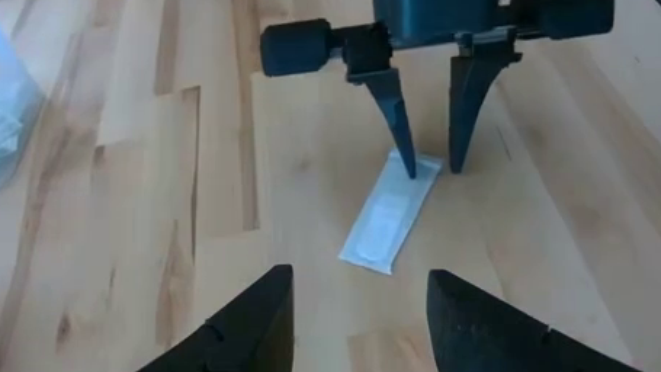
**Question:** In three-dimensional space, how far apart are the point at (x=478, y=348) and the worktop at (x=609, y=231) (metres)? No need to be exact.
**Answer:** 0.22

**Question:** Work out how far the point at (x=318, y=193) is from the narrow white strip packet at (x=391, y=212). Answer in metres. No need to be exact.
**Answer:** 0.05

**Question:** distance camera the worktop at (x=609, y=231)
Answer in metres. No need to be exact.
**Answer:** 0.26

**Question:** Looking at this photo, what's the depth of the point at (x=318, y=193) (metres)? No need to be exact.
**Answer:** 0.31

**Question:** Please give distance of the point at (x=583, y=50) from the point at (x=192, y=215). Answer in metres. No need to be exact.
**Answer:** 0.30

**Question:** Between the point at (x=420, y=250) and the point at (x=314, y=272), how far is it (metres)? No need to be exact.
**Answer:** 0.06

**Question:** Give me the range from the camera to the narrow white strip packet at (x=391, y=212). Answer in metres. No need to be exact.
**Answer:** 0.29

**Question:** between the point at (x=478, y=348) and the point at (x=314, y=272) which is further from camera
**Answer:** point at (x=314, y=272)

